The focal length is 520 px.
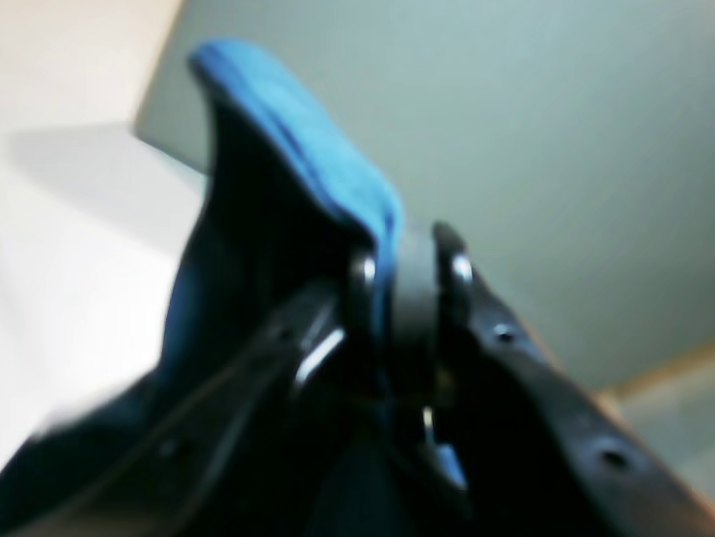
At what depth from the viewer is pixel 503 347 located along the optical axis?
0.08 metres

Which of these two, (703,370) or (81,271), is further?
(703,370)

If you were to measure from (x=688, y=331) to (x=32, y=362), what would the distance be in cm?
74.5

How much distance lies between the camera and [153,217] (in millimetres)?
558

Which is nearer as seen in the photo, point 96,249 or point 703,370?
point 96,249

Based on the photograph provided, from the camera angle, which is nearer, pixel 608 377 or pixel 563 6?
pixel 563 6

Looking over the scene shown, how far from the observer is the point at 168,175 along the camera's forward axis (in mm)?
604

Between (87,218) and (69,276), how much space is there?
2.76 inches

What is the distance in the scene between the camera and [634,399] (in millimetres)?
787

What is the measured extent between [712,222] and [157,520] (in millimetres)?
674

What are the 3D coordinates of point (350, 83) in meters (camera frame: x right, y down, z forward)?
(-0.005, -0.182, 0.523)

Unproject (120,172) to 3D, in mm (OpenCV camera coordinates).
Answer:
(-248, -100, 572)

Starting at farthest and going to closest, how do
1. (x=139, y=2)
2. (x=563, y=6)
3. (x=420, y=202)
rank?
(x=139, y=2)
(x=420, y=202)
(x=563, y=6)

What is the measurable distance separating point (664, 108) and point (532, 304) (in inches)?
10.98

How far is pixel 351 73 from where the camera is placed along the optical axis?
51.8 centimetres

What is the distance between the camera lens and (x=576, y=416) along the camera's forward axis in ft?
0.21

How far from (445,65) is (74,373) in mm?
420

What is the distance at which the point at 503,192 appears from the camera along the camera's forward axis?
0.58 meters

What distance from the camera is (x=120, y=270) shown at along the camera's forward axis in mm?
500

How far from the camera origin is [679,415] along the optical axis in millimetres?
717

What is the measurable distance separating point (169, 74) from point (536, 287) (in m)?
0.48

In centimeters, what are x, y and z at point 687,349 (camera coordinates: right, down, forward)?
(46.4, 11.3, 69.5)

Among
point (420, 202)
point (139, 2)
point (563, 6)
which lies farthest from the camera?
point (139, 2)
